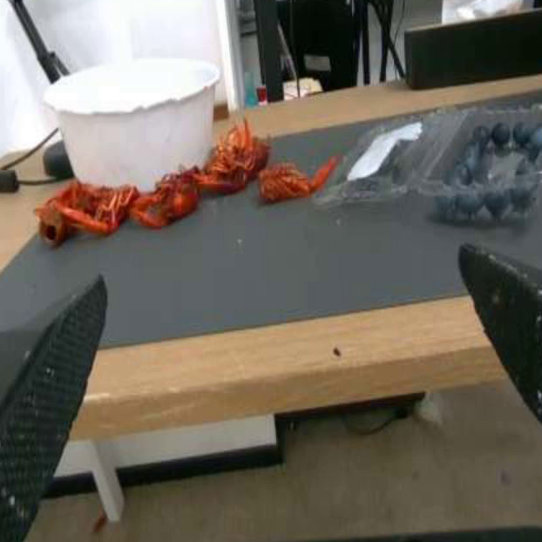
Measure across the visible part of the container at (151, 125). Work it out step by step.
Real span ≈ 18.1 cm
Endpoints: (58, 125), (211, 125)
Span in the image = 211 - 58 = 153 px
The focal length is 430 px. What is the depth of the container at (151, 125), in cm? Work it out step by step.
Distance from the camera = focal length × real span / span in the image = 430 × 18.1 / 153 = 50.9 cm
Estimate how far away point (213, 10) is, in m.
0.774
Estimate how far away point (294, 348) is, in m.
0.270
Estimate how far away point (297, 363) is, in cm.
25.9
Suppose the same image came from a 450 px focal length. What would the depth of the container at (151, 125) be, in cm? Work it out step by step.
Distance from the camera = focal length × real span / span in the image = 450 × 18.1 / 153 = 53.2 cm
